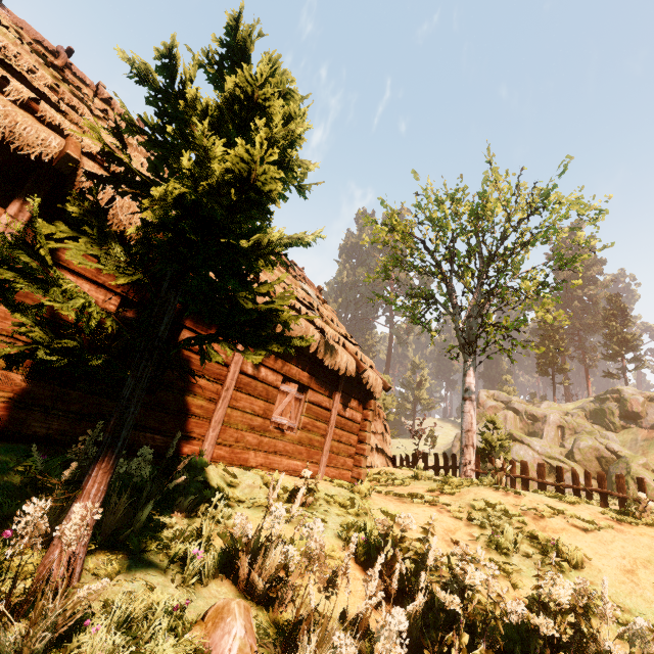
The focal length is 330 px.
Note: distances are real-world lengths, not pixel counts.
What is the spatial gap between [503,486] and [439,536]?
3.48 metres

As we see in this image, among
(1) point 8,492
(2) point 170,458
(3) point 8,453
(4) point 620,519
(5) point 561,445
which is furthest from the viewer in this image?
(5) point 561,445

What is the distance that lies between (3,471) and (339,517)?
4838 mm

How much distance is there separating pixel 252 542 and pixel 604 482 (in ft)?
43.1

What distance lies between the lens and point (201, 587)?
3225 millimetres

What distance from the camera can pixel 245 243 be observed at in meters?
2.41

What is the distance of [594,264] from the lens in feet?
205

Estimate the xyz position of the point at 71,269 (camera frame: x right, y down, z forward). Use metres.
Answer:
(-3.61, -0.81, 4.61)

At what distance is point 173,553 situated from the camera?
10.7ft

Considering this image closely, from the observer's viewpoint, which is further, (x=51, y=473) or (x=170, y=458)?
(x=170, y=458)

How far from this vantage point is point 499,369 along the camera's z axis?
257ft

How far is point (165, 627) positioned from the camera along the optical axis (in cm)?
249

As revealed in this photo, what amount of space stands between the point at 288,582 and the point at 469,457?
1286 cm

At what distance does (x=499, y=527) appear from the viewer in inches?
267

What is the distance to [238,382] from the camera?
6965 millimetres

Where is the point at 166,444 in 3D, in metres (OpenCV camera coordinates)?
(-2.78, 2.02, 5.65)

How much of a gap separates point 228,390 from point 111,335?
7.69 feet

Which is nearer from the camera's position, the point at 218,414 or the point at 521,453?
the point at 218,414

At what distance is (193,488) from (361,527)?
2.73m

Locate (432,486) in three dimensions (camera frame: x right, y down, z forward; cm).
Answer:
(292, 441, 902)

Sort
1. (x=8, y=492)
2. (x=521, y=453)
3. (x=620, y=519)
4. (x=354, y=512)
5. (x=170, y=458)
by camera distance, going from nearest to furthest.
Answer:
(x=8, y=492), (x=170, y=458), (x=354, y=512), (x=620, y=519), (x=521, y=453)

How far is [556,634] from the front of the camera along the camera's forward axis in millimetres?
3270
